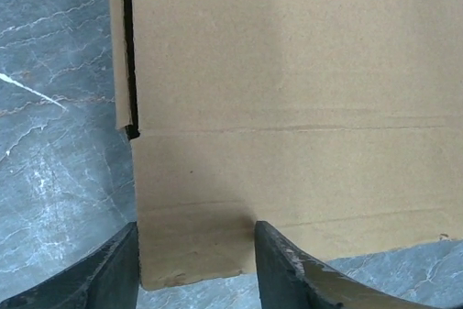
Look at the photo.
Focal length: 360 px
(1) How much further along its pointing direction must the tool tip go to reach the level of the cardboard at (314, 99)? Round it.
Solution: Around 2 in to go.
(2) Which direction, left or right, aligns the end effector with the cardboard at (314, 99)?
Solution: For the cardboard at (314, 99), it's right.
